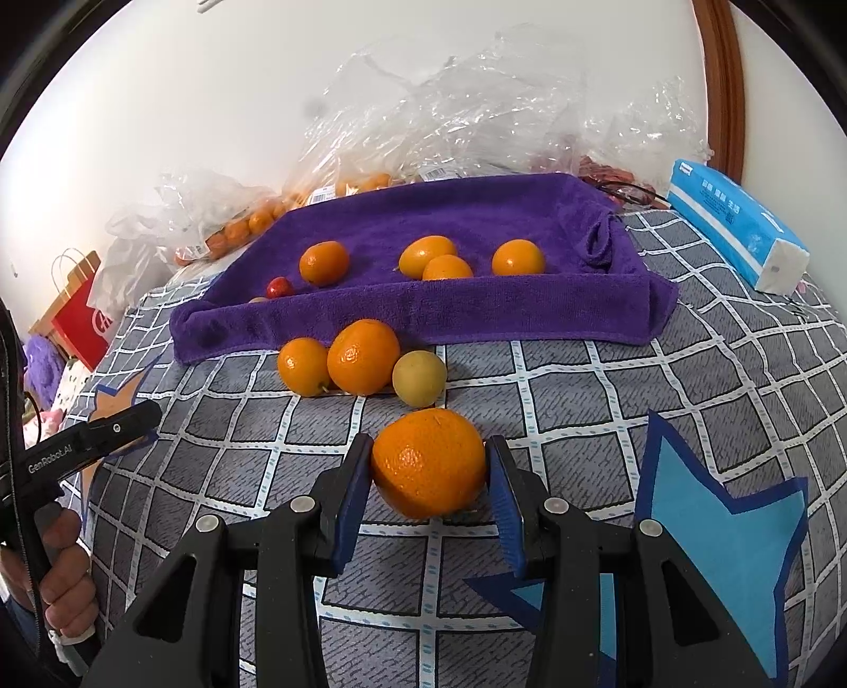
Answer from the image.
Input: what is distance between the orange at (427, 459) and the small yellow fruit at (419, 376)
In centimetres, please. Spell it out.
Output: six centimetres
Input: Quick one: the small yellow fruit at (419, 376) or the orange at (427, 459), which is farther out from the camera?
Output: the small yellow fruit
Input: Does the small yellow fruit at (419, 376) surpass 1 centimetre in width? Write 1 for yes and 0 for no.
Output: 1
